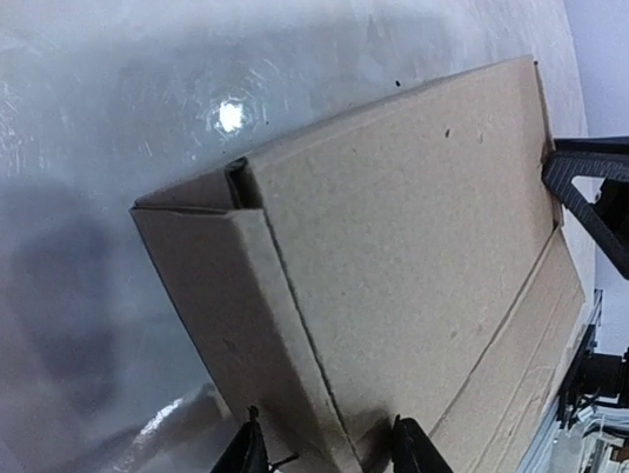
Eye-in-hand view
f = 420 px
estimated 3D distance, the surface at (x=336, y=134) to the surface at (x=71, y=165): 6.4 cm.
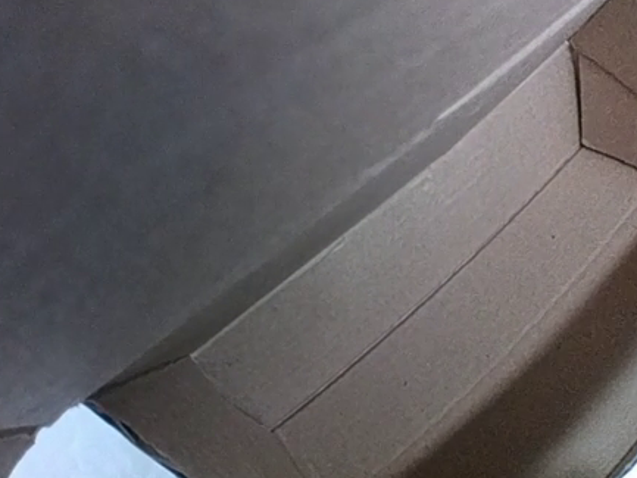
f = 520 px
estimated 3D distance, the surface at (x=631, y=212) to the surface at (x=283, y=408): 14.5 cm.
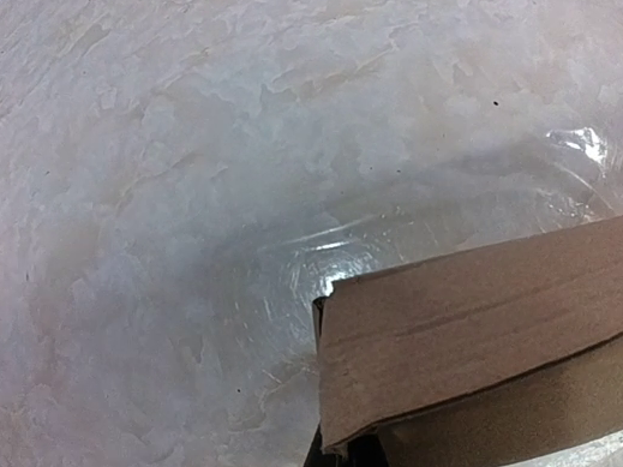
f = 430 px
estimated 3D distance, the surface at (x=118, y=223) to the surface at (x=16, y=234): 9.9 cm.
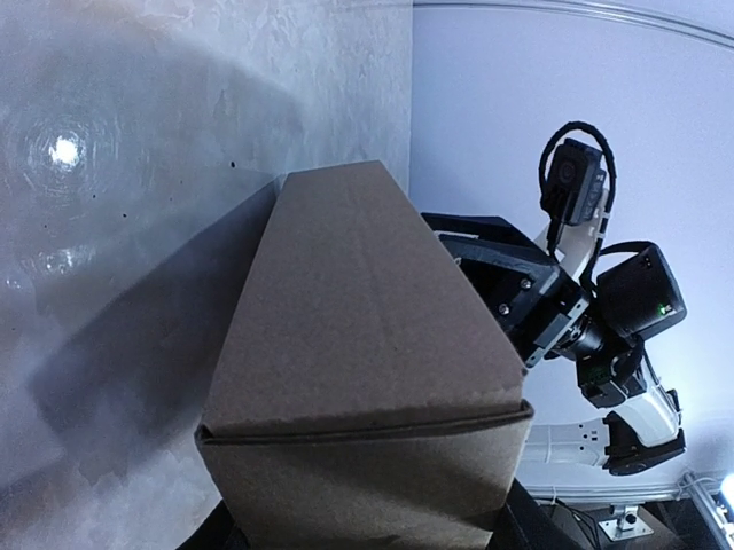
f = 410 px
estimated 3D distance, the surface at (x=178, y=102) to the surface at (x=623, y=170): 75.4 cm.
